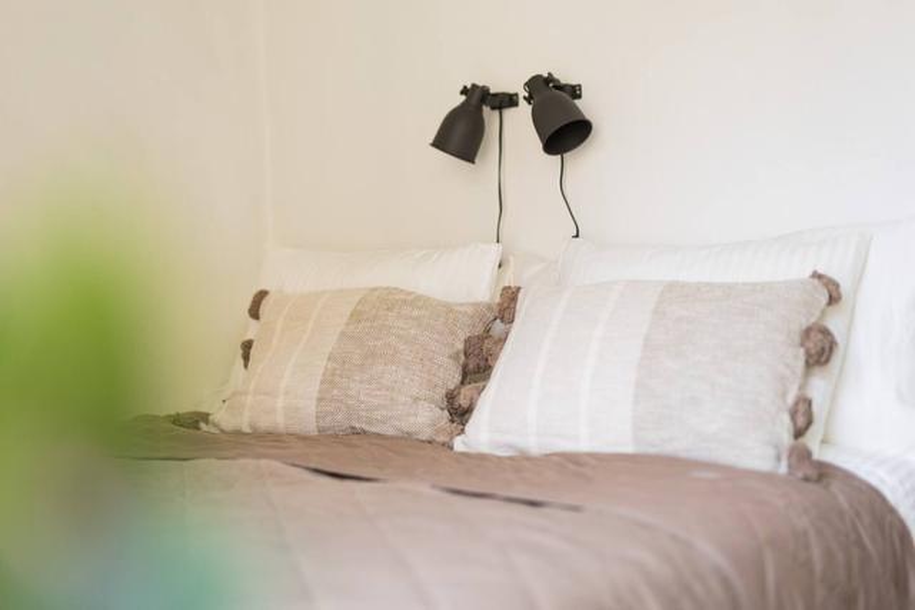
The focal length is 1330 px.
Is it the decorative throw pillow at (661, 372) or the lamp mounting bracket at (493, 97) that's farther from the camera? the lamp mounting bracket
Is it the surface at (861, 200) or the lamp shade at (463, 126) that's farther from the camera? the lamp shade at (463, 126)
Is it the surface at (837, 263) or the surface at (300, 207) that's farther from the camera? the surface at (300, 207)
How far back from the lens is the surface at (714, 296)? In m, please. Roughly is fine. 2.0 m
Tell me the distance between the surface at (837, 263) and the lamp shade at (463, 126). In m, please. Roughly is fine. 0.8 m
